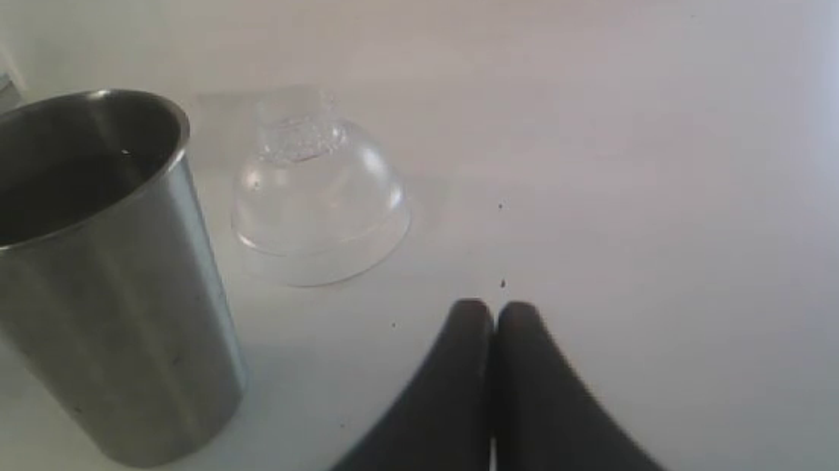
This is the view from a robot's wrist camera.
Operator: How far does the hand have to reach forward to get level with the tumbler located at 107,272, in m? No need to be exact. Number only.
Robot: 0.11
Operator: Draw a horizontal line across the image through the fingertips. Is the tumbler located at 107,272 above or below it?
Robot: above
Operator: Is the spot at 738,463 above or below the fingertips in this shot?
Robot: below
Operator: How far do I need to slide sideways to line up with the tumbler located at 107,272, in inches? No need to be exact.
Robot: left 5
